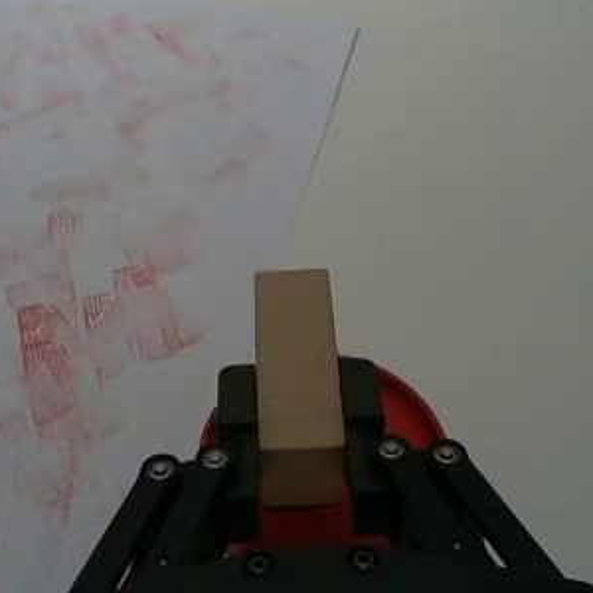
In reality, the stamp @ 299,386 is 17 millimetres wide.
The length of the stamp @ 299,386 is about 50 millimetres.
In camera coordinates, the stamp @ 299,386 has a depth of 163 millimetres.
